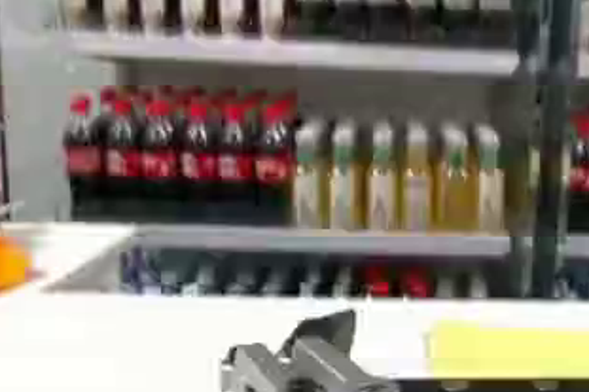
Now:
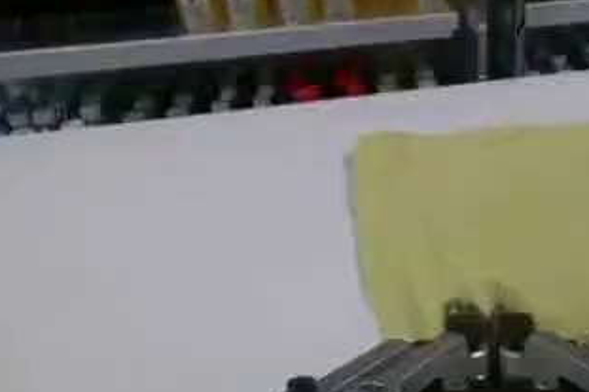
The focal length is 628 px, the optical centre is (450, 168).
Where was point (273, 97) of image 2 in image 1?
[352, 286]
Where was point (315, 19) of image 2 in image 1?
[396, 230]
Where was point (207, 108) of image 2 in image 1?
[297, 288]
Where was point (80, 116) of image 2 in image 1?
[196, 281]
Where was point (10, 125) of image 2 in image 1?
[140, 280]
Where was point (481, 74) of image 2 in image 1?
[526, 289]
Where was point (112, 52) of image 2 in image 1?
[238, 235]
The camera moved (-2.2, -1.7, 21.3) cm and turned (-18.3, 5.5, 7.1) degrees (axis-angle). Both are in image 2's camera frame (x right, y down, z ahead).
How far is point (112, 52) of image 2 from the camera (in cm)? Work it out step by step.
Match in image 1: (238, 235)
Lens distortion: small
Without the rotation = (238, 235) rotated by (18.3, -5.5, -7.1) degrees = (163, 62)
Shift in x = 163 - 112 = 51 px
Pixels from centre = 163 - 450 = -287 px
Depth = (focal length * move right - pixels from centre * move ahead) / shift = (628 * (-2.2) - (-287) * 21.3) / 51 = (-1381.6 - (-6113.1)) / 51 = 4731.5 / 51 = 92.8 cm
